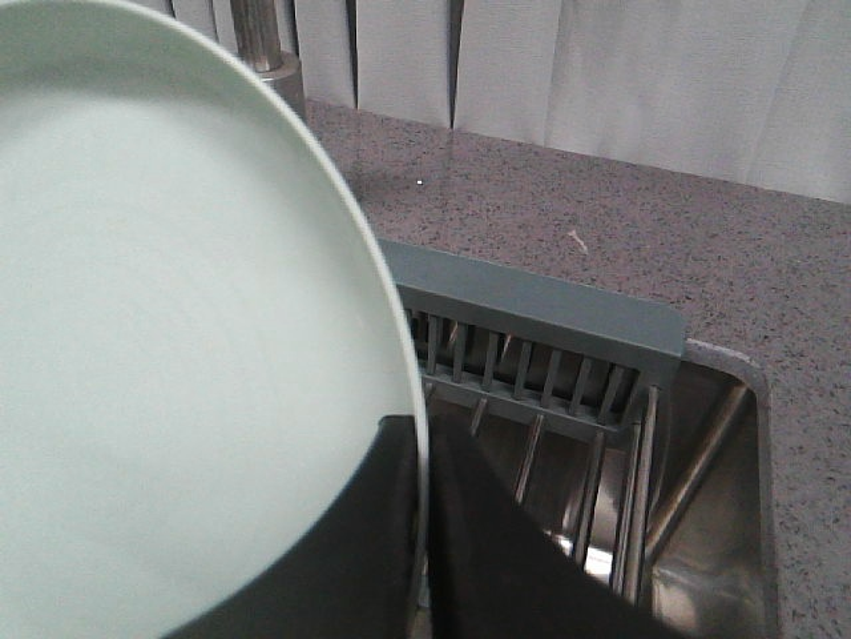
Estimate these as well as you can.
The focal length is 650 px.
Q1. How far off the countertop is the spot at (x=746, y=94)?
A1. Roughly 64 millimetres

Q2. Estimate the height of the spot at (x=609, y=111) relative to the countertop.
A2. Roughly 36 millimetres

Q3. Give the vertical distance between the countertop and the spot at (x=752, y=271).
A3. Roughly 0 millimetres

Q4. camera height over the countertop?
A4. Roughly 241 millimetres

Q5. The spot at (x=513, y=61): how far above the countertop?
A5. Roughly 64 millimetres

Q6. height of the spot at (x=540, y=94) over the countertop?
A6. Roughly 42 millimetres

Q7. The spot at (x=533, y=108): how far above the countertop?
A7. Roughly 31 millimetres

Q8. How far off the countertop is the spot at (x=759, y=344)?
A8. Roughly 0 millimetres

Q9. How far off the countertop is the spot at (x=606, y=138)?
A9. Roughly 16 millimetres

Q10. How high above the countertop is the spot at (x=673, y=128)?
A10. Roughly 33 millimetres

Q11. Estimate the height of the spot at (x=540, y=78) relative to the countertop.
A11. Roughly 54 millimetres

